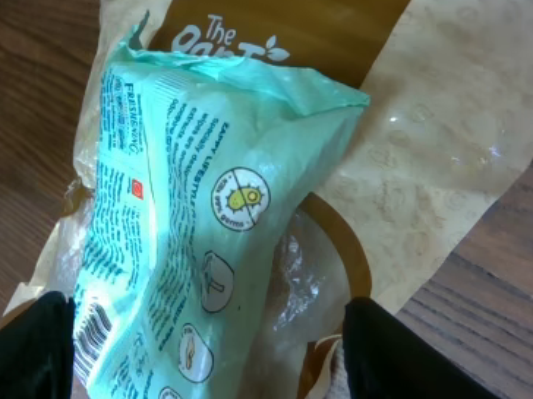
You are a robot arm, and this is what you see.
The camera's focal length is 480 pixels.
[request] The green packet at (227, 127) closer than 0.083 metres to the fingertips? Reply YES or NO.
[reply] YES
